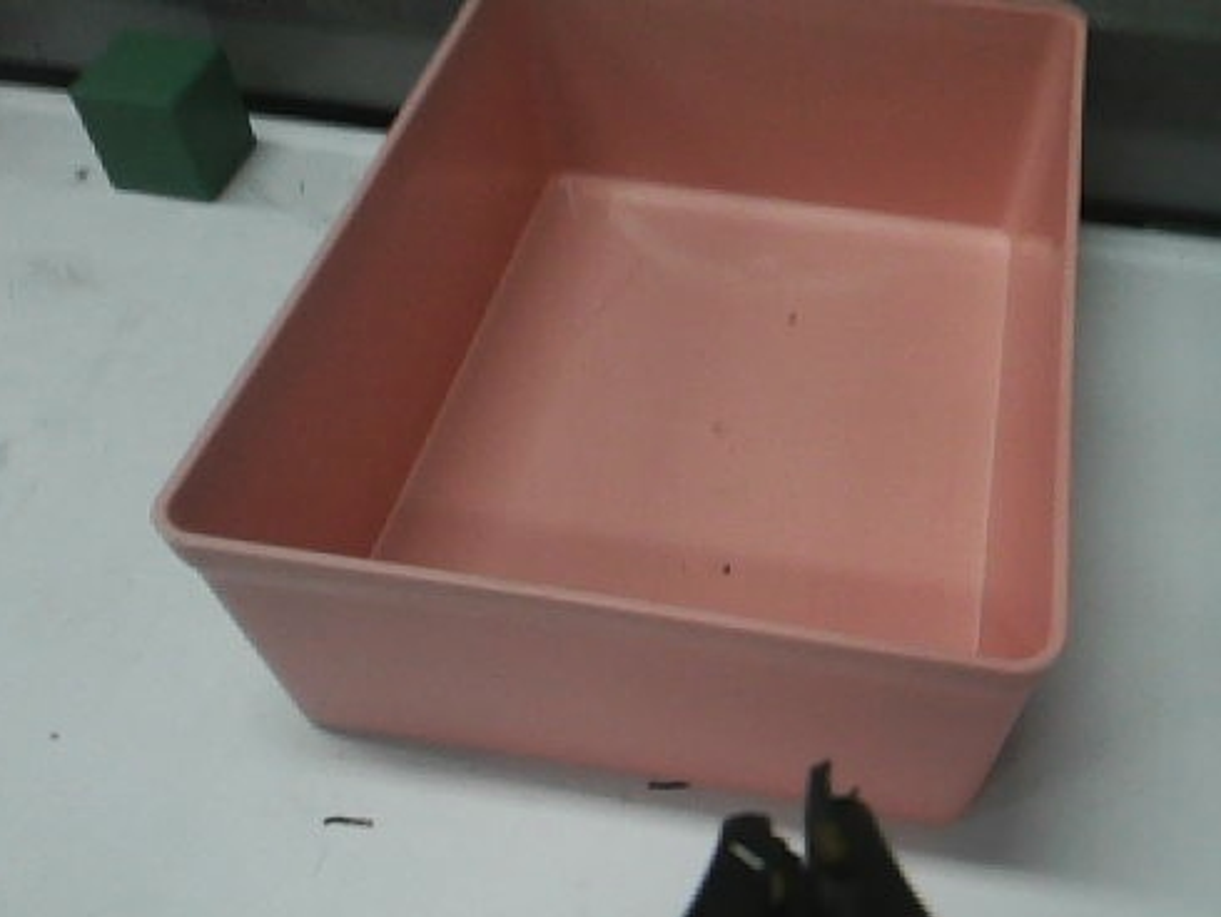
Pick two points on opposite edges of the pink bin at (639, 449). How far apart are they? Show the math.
Physical span: about 23.9 cm
Edge pixels: (234, 388), (1068, 414)
Span in the image = sqrt((1068 - 234)^2 + (414 - 388)^2) = 834 px
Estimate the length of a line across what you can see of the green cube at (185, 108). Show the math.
Physical span: about 6.4 cm
Edge pixels: (96, 144), (235, 88)
Span in the image = sqrt((235 - 96)^2 + (144 - 88)^2) = 150 px
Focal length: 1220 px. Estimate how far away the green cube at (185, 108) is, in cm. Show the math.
Depth = focal length * physical span / span in the image = 1220 * 6.4 / 150 = 52.1 cm
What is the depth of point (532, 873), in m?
0.373
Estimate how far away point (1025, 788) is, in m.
0.396
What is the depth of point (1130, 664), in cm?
42.8
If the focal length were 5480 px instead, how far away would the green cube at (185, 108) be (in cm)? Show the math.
Depth = focal length * physical span / span in the image = 5480 * 6.4 / 150 = 233.8 cm
